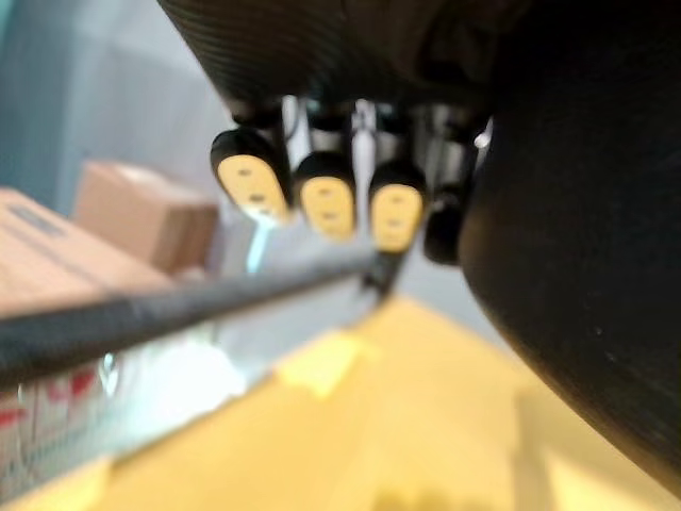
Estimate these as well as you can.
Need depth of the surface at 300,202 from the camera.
99 mm
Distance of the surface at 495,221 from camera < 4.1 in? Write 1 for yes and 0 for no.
1
